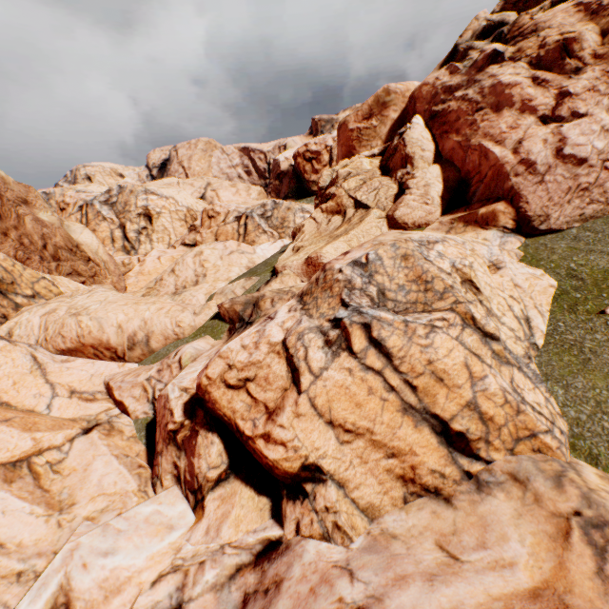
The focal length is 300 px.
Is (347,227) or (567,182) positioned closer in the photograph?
(567,182)

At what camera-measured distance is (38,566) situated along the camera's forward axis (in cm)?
499

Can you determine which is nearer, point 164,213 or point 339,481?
point 339,481

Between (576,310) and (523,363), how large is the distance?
1969mm

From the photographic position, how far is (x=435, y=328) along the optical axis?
4934 mm

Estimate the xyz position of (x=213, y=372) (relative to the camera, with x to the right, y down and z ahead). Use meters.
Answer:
(-1.61, 1.21, 5.41)

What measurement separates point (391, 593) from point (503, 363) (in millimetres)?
3703

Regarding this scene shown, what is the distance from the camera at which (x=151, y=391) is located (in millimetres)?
8469

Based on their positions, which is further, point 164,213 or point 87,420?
point 164,213

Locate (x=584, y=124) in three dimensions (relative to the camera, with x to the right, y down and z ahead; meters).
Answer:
(6.79, -4.37, 7.38)

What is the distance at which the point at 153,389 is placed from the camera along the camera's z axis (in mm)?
8453

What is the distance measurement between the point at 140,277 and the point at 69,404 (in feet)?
80.3

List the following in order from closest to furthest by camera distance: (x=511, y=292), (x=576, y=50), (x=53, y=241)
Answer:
(x=511, y=292) < (x=576, y=50) < (x=53, y=241)

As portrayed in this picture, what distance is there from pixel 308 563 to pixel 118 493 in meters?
4.14

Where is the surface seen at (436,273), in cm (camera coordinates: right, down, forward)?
(235, -55, 543)

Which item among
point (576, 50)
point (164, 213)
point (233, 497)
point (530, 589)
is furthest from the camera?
point (164, 213)

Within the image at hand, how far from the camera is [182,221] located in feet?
144

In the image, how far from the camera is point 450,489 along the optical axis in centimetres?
469

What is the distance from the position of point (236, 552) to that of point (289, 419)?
6.66 ft

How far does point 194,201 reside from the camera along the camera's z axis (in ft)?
152

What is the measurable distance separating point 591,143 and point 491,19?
798 centimetres

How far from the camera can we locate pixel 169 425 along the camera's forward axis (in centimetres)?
612

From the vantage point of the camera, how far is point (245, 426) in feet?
16.9
